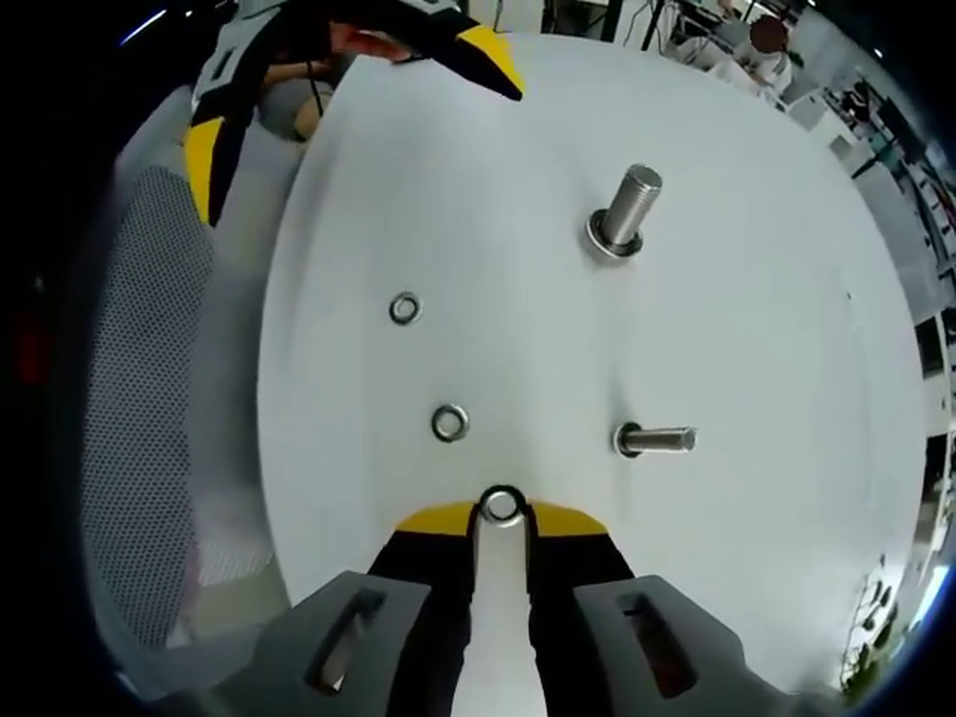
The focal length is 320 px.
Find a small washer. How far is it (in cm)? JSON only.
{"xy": [450, 418], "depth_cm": 15.9}
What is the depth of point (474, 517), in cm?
9.4
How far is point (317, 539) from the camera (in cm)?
14.5
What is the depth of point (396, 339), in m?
0.169
